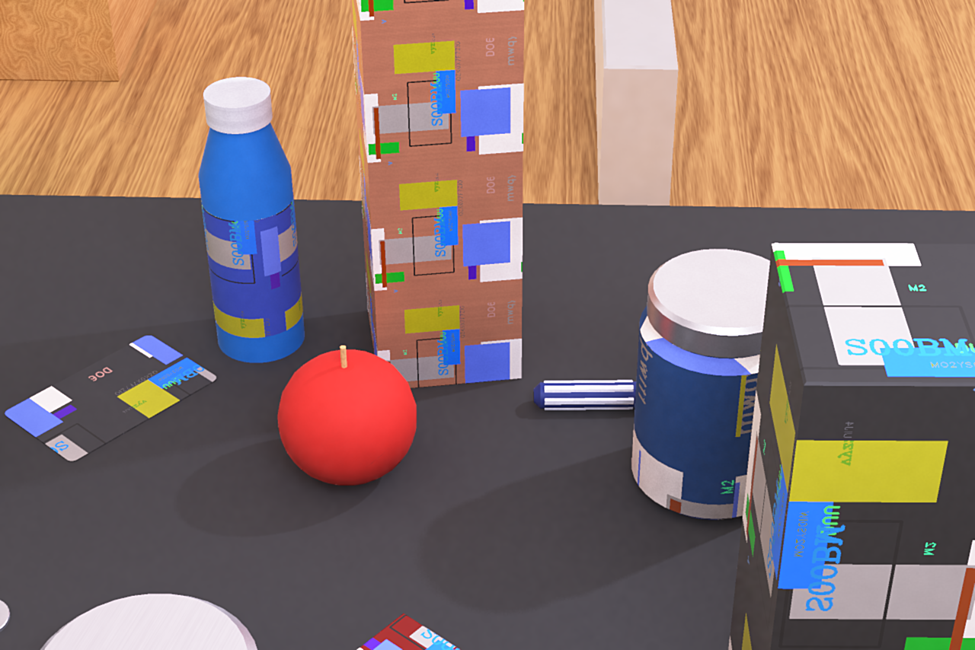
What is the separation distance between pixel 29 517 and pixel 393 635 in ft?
0.77

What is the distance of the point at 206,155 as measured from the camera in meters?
0.78

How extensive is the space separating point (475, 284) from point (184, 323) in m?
0.17

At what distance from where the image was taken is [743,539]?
62.7 cm

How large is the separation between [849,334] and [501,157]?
0.26 meters

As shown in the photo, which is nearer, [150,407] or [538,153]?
[150,407]

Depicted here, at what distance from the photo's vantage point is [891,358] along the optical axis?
508mm

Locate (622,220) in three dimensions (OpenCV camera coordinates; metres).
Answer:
(0.074, -0.057, 0.939)

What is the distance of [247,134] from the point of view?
2.531 ft

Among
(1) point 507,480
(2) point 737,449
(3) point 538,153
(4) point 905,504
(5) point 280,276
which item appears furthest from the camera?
(3) point 538,153

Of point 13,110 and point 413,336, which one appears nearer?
point 413,336

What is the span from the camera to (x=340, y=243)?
92.2 centimetres

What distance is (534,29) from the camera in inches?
122.79

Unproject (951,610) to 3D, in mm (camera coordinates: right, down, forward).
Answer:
(149, 92, 551)

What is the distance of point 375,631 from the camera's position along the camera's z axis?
685 mm

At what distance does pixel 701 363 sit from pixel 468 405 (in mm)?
152

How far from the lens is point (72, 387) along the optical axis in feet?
2.68
